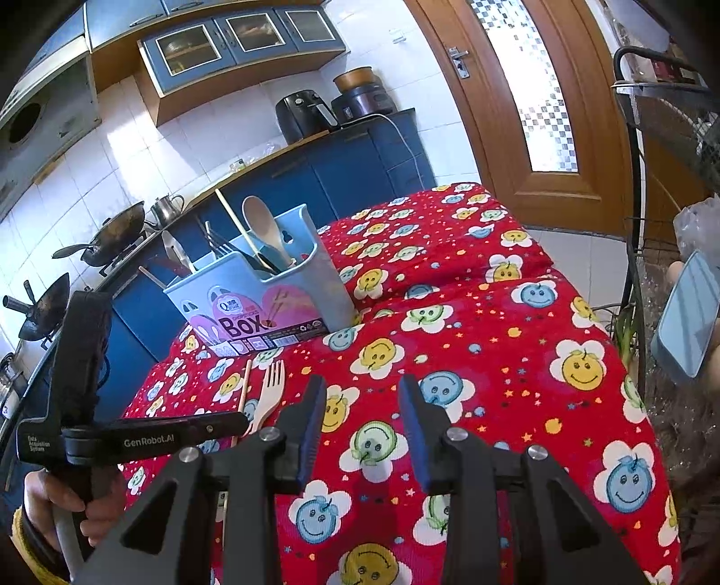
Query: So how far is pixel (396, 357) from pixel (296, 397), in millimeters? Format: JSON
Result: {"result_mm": 81}
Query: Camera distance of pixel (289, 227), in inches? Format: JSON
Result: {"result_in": 10.0}
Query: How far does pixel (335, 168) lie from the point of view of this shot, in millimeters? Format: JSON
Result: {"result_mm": 1002}
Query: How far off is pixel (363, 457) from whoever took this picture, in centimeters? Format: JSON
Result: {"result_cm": 14.0}
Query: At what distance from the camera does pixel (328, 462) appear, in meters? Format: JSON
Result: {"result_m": 0.145}
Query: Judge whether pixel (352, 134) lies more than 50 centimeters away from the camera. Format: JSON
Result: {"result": true}
